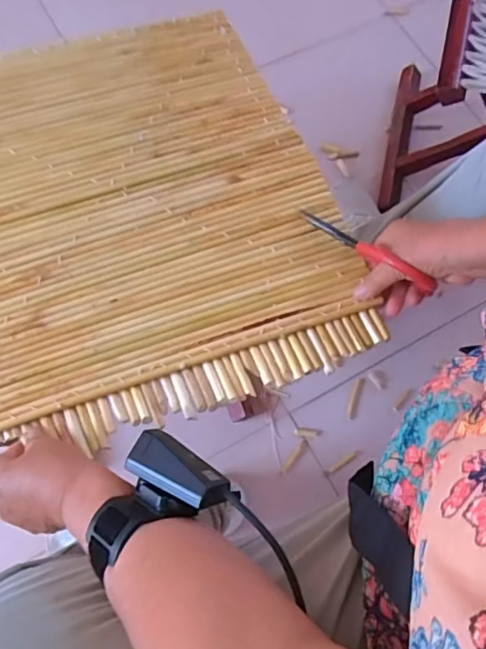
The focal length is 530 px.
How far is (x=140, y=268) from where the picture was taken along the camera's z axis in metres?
0.54

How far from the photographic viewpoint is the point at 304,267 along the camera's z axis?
1.779 ft

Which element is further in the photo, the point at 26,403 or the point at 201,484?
the point at 26,403

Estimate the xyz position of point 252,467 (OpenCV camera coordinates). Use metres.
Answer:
(0.015, 0.218, 0.779)

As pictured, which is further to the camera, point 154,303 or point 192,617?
point 154,303

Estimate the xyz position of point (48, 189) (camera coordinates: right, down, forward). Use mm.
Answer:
(-200, -136, 571)

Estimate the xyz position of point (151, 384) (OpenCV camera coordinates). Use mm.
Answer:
(-85, 59, 496)

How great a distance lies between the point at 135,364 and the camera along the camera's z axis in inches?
19.52

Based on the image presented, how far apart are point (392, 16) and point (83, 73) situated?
0.80 m

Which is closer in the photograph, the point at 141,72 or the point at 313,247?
the point at 313,247

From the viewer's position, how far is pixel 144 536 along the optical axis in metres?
0.33

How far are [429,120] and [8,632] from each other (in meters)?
1.03

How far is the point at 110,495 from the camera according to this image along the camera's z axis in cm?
36.2

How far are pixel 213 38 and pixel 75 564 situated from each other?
0.60m

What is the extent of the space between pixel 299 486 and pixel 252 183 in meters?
0.44

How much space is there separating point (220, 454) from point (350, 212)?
0.44 metres

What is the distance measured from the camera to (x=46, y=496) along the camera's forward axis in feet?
1.27

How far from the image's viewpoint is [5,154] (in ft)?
1.93

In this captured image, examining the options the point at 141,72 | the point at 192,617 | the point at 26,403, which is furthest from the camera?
the point at 141,72

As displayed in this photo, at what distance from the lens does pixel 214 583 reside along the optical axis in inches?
11.34

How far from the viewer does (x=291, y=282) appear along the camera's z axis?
1.756 feet

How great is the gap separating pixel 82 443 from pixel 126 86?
1.325 ft

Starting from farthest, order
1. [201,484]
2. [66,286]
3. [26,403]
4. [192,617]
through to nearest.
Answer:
[66,286] > [26,403] > [201,484] > [192,617]
